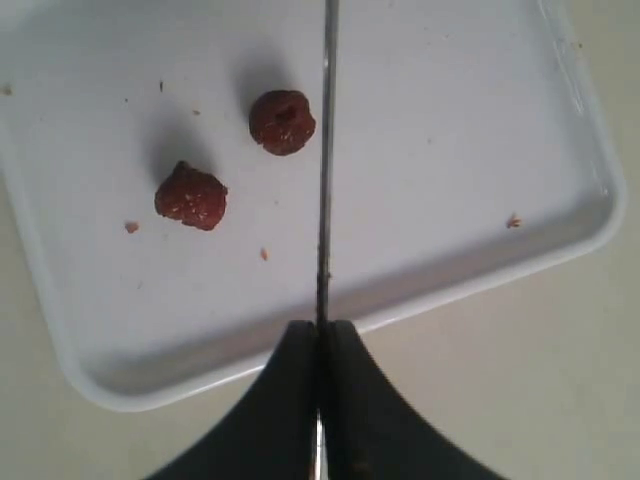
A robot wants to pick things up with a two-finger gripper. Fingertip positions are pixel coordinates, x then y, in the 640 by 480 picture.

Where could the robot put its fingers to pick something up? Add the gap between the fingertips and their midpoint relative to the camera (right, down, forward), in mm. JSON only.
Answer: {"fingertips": [[140, 177], [249, 223]], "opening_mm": 49, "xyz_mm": [-51, -9, 208]}

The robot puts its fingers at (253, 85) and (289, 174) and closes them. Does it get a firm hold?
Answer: Yes

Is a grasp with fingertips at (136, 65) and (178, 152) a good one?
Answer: No

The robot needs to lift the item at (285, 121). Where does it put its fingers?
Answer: [[223, 113], [336, 139]]

